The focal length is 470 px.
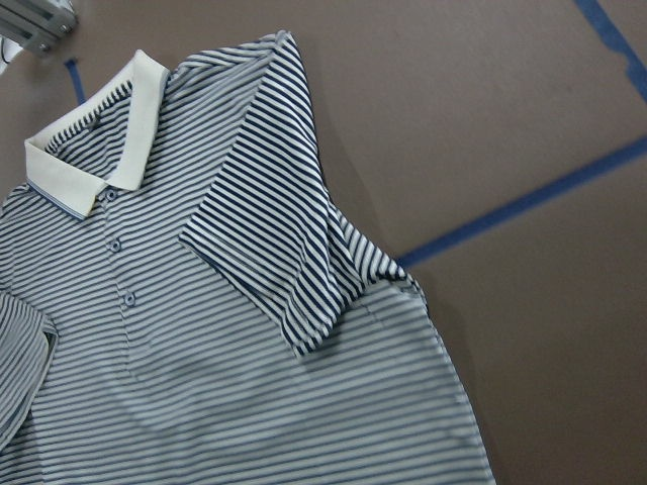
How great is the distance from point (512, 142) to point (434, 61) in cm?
8.1

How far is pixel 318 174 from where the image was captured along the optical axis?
33.0 cm

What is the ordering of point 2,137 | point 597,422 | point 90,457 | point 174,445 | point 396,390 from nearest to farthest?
point 597,422 < point 396,390 < point 174,445 < point 90,457 < point 2,137

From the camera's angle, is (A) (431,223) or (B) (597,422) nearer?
(B) (597,422)

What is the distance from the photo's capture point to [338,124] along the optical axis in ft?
1.143

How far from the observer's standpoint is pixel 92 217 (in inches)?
17.04

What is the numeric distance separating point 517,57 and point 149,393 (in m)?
0.369

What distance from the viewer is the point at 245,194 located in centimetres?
36.9

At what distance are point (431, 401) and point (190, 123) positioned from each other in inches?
11.52

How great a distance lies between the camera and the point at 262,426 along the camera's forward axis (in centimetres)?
33.2

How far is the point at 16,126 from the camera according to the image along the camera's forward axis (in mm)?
505

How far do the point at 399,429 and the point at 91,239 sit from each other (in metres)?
0.319

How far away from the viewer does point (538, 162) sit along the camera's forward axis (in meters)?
0.286

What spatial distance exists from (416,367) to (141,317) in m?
0.233

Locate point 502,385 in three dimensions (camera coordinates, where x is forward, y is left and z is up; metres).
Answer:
(0.277, -0.105, -0.086)

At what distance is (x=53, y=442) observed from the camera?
1.358 feet

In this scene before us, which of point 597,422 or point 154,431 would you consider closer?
point 597,422

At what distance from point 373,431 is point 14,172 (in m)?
0.455

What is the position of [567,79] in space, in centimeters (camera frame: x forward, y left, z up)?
(28.6, -14.9, 9.9)

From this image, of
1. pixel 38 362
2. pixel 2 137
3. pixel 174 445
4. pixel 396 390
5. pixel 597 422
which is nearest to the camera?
pixel 597 422

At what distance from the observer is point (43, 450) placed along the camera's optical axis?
1.366ft

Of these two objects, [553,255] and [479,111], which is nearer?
[553,255]

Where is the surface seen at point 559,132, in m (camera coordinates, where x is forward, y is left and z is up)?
(0.283, -0.142, 0.066)
